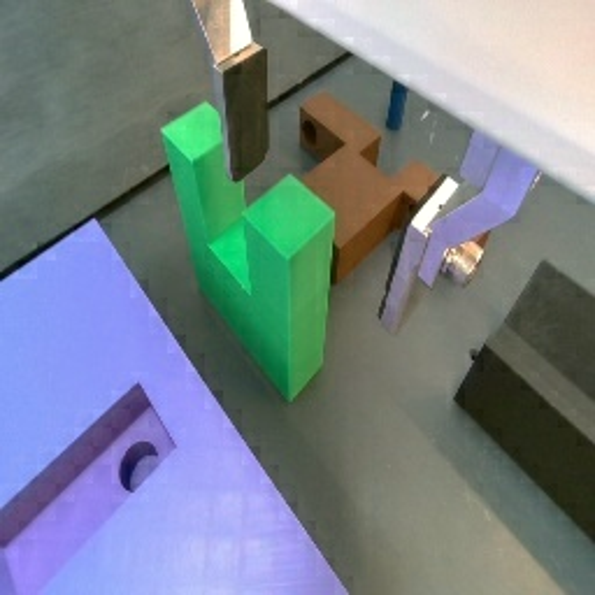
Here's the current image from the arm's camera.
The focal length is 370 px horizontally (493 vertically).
> Can you tell if the point at (45,340) is closer to the camera than the point at (359,128)?
a) No
b) Yes
b
> How far does the point at (94,421) lie from the point of view of this shot?
a) 11.7 cm
b) 16.6 cm
b
> camera to the point at (268,298) longer than camera to the point at (245,259)?
a) No
b) Yes
a
> Distance between the point at (268,298) and the point at (482,489) please
a) 14.4 cm
b) 31.4 cm
a
> i need the depth for the point at (417,496)
a) 20.0 cm
b) 40.9 cm
a
